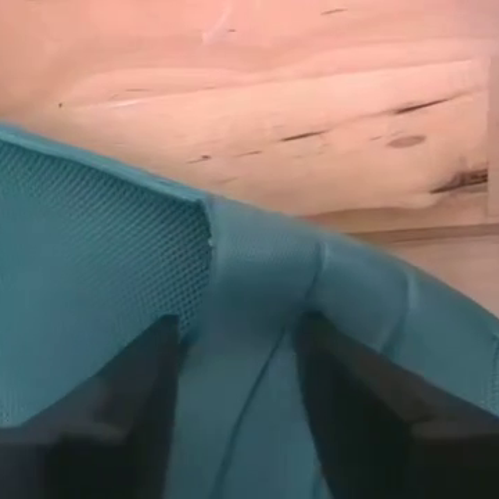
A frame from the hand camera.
[INFO] the footbed at (244,312) distance to camera (m): 0.11
